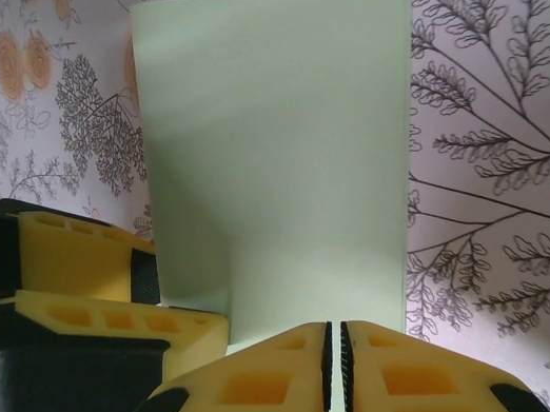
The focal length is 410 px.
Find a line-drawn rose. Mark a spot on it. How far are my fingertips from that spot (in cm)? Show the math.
Where the fingertips would meet: pixel (337, 339), depth ≈ 9.3 cm
Line-drawn rose: pixel (8, 57), depth ≈ 24.0 cm
Forward = object depth - fingertip depth = 24.0 - 9.3 = 14.7 cm
Right of the fingertips ≈ -19.2 cm
Down from the fingertips ≈ -11.0 cm
Distance = √(forward² + right² + down²) = √(14.7² + (-19.2)² + (-11.0)²) = 26.6 cm
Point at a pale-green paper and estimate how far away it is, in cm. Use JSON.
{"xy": [273, 94], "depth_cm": 12.4}
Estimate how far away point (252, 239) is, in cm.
13.4
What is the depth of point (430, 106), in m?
0.10
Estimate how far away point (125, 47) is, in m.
0.17
